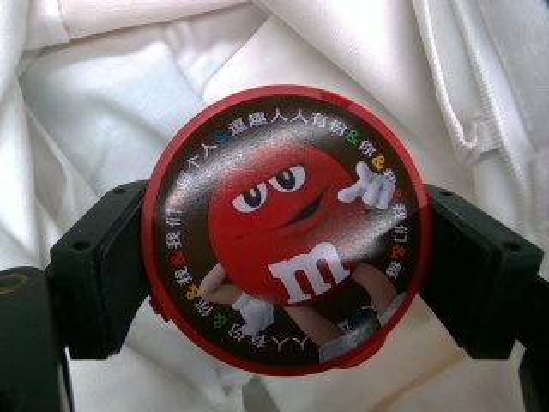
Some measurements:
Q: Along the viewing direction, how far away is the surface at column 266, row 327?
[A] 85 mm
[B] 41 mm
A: [A] 85 mm
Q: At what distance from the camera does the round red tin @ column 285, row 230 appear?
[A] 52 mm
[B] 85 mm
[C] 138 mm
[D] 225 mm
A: [B] 85 mm
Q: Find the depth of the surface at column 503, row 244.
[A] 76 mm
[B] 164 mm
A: [A] 76 mm
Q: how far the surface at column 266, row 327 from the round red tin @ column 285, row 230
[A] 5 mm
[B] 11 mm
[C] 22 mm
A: [C] 22 mm
